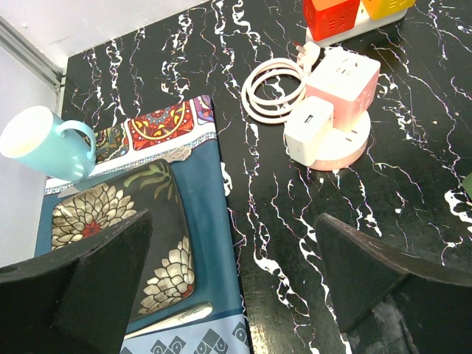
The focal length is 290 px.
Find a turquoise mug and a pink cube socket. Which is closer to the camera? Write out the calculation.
Turquoise mug: pixel (40, 144), depth ≈ 36.7 cm
Pink cube socket: pixel (343, 77), depth ≈ 30.4 cm
Compare the depths: 30.4 < 36.7
Answer: pink cube socket
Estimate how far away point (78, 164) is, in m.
0.433
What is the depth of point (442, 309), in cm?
6.0
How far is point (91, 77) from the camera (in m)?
0.569
